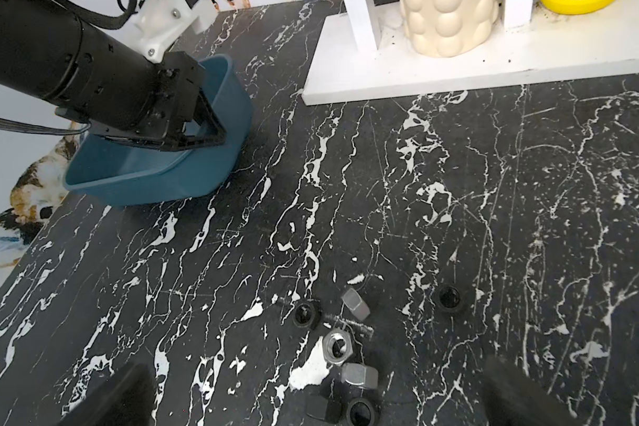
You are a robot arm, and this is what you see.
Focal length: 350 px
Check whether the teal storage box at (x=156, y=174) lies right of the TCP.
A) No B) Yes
A
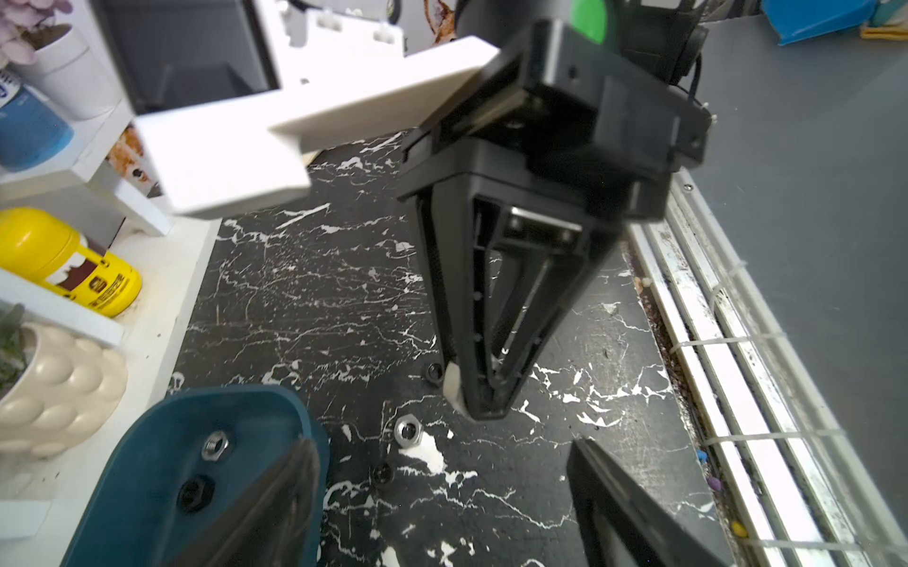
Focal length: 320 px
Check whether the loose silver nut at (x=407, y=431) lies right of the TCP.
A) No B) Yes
A
